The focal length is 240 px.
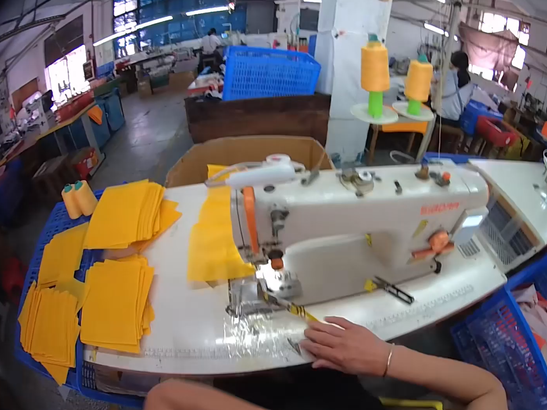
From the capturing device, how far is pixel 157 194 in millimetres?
621

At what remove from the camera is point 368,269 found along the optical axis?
470 mm

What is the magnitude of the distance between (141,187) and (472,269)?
891mm

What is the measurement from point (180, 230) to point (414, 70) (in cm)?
72.0

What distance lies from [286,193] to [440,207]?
0.897 feet

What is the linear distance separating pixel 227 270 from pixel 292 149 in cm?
75.3

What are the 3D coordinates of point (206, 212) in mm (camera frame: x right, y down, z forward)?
(-173, 19, 604)

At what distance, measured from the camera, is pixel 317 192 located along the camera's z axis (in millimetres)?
336

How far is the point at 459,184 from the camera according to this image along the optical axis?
35.0cm

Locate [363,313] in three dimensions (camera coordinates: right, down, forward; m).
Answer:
(0.166, 0.211, 0.405)

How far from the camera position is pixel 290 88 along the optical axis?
1404 millimetres

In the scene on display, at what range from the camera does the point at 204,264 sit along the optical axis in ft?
1.653

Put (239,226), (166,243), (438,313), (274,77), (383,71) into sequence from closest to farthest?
1. (239,226)
2. (438,313)
3. (383,71)
4. (166,243)
5. (274,77)

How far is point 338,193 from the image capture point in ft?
1.095

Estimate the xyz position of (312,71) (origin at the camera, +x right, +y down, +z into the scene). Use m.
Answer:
(0.215, -0.842, 1.335)

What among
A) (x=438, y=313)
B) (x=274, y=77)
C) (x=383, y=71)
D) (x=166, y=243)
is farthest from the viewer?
(x=274, y=77)

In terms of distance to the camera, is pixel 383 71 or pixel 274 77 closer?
pixel 383 71

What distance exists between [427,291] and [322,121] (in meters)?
1.363

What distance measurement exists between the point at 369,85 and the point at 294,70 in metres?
1.005

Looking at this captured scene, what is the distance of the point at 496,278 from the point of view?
39.2 cm

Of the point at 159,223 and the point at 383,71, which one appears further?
the point at 159,223

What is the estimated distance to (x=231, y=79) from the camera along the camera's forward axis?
131.1 cm
